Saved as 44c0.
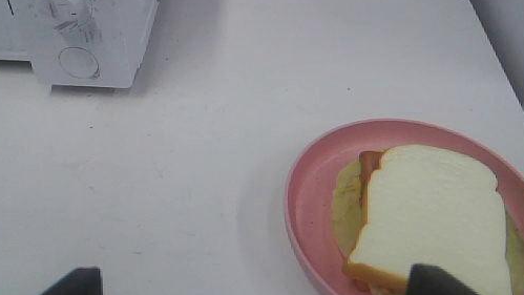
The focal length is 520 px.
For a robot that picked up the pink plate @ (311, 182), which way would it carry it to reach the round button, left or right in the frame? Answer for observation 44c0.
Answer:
left
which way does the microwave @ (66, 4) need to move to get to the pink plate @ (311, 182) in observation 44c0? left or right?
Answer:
right
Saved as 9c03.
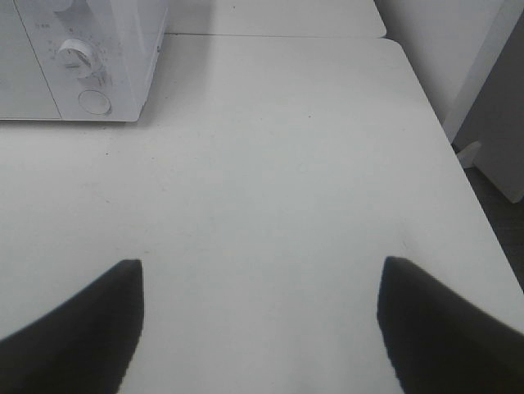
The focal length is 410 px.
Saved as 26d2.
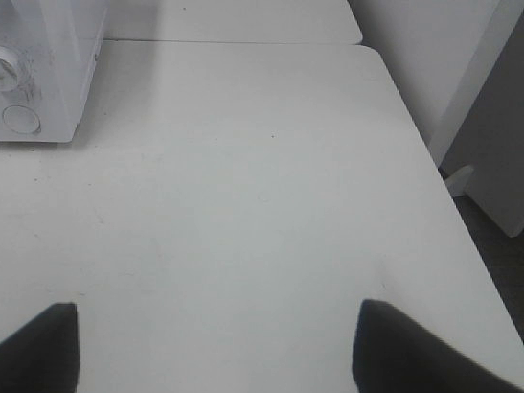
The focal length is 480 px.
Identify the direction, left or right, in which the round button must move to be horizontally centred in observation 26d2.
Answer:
right
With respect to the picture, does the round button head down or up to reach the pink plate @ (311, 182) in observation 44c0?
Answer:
down
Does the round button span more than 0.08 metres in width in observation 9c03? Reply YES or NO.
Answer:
NO
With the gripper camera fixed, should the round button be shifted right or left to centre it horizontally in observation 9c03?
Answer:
right
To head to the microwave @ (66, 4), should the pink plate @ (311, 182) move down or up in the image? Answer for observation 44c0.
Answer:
up
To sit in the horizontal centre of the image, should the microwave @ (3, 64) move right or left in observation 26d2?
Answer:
right
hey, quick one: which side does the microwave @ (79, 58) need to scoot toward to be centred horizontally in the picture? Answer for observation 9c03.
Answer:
right
